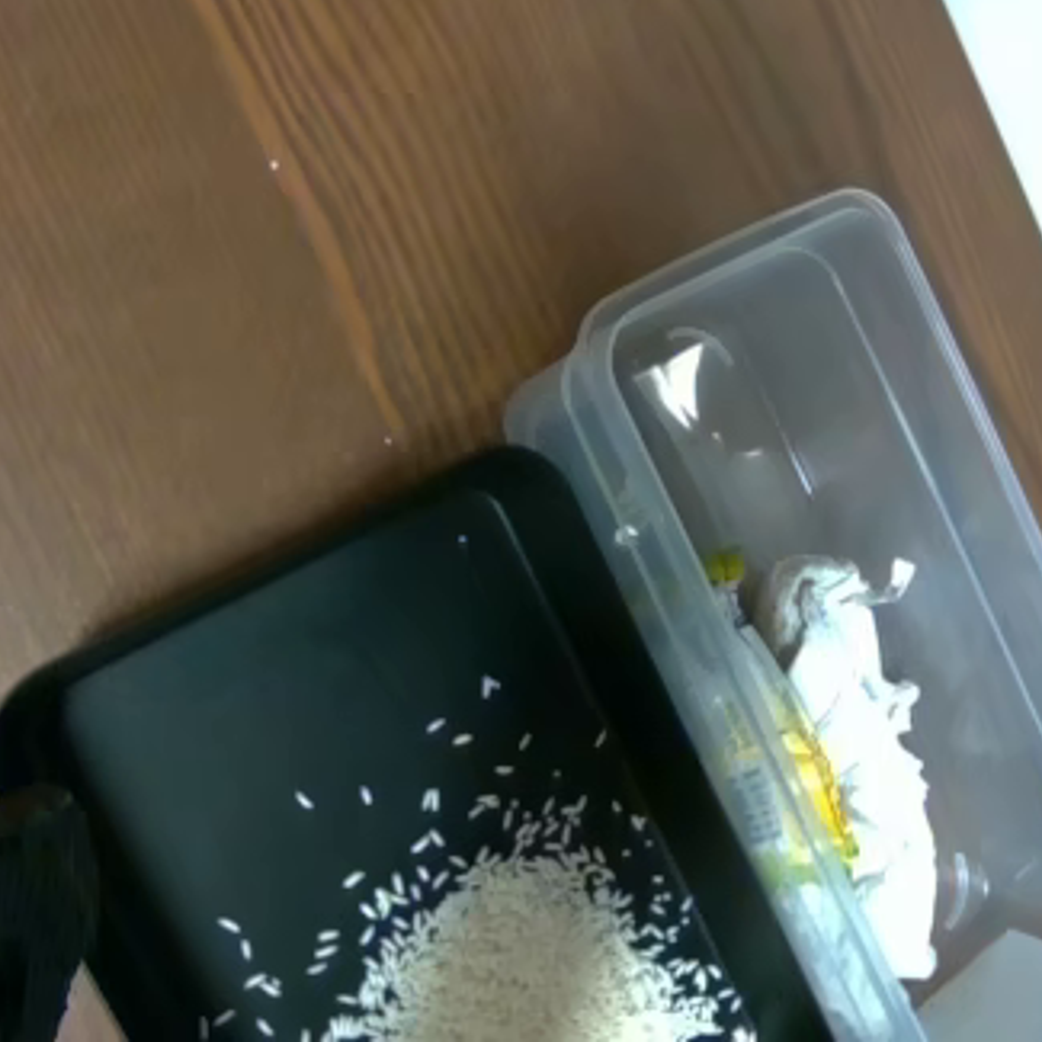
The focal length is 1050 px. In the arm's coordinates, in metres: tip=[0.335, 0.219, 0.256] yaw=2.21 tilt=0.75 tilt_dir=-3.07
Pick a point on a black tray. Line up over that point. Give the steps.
Black tray: at (267, 700)
Going straight down, the gripper lands at: (194, 685)
Gap right in the image ≈ 0.022 m
Gap up in the image ≈ -0.005 m
Image right, in the arm's axes = (cos(yaw), sin(yaw)) = (cos(2.21), sin(2.21)) = (-0.597, 0.803)
Image up, in the arm's axes = (-sin(yaw), cos(yaw)) = (-0.803, -0.597)
Move = gap right · image right + gap up · image up = 0.022 · (-0.597, 0.803) + (-0.005) · (-0.803, -0.597) = (-0.009, 0.021) m
Target = tip + move = (0.335, 0.219) + (-0.009, 0.021) = (0.326, 0.240) m
Length of the move = √((-0.009)² + 0.021²) = 0.023 m
Lined up already (within 0.02 m)? 0.023 ≥ 0.02, so no
